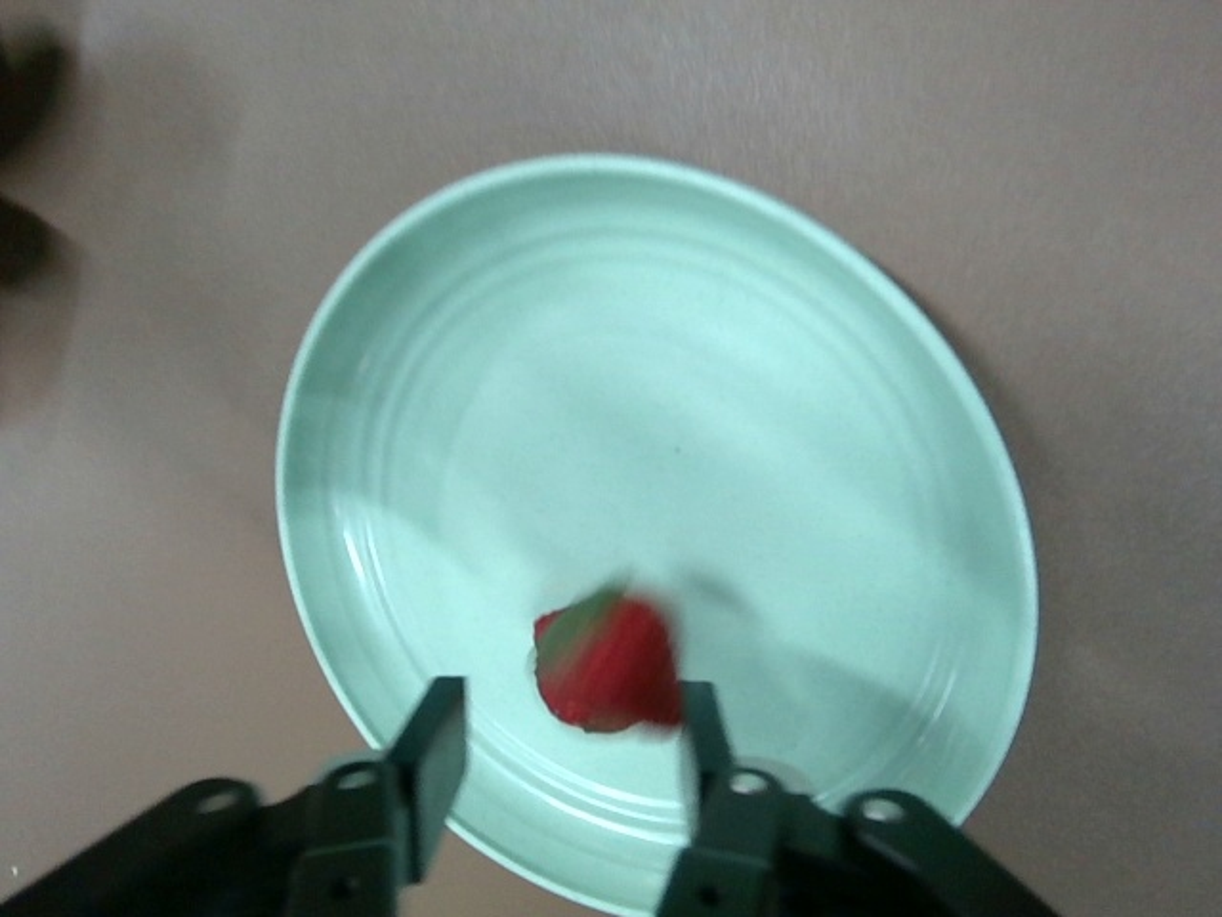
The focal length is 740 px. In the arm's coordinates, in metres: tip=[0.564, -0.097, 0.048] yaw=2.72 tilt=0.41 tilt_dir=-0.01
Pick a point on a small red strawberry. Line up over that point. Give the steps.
Small red strawberry: pixel (604, 650)
Where the gripper would land: (599, 707)
Error right in the image ≈ -0.002 m
Error up in the image ≈ 0.011 m
Image right, in the arm's axes = (cos(yaw), sin(yaw)) = (cos(2.72), sin(2.72)) = (-0.912, 0.409)
Image up, in the arm's axes = (-sin(yaw), cos(yaw)) = (-0.409, -0.912)
Move = error right × image right + error up × image up = -0.002 × (-0.912, 0.409) + 0.011 × (-0.409, -0.912) = (-0.003, -0.011) m
Goal = tip + move = (0.564, -0.097) + (-0.003, -0.011) = (0.561, -0.108) m
Length of the move = √((-0.003)² + (-0.011)²) = 0.011 m
Already lined up (within 0.02 m)? 0.011 < 0.02, so yes
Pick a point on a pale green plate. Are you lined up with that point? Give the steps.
Pale green plate: pixel (596, 367)
Where the gripper would land: (599, 707)
Error right in the image ≈ -0.012 m
Error up in the image ≈ 0.078 m
Image right, in the arm's axes = (cos(yaw), sin(yaw)) = (cos(2.72), sin(2.72)) = (-0.912, 0.409)
Image up, in the arm's axes = (-sin(yaw), cos(yaw)) = (-0.409, -0.912)
Move = error right × image right + error up × image up = -0.012 × (-0.912, 0.409) + 0.078 × (-0.409, -0.912) = (-0.021, -0.076) m
Goal = tip + move = (0.564, -0.097) + (-0.021, -0.076) = (0.543, -0.173) m
Length of the move = √((-0.021)² + (-0.076)²) = 0.079 m
Lined up (within 0.02 m)? 0.079 ≥ 0.02, so no
